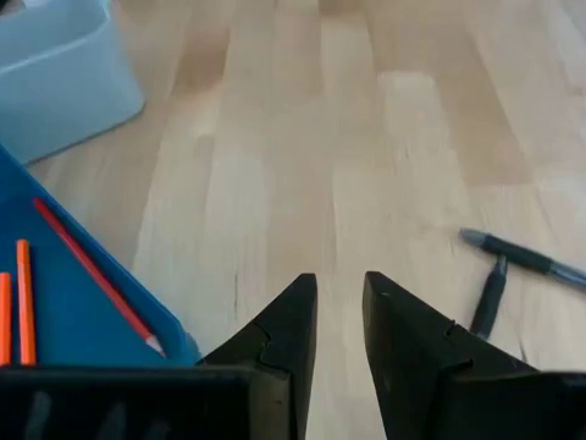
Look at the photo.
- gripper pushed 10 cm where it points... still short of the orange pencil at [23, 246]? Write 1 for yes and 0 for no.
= 1
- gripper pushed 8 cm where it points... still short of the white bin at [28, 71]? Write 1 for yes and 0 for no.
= 1
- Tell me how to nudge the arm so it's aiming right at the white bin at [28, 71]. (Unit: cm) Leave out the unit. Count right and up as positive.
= -20.4, +6.2
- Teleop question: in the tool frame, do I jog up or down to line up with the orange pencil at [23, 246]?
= down
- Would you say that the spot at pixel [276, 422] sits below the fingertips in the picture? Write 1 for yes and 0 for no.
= 1
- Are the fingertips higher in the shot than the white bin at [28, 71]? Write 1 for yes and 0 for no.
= 0
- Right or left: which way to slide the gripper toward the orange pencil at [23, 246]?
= left
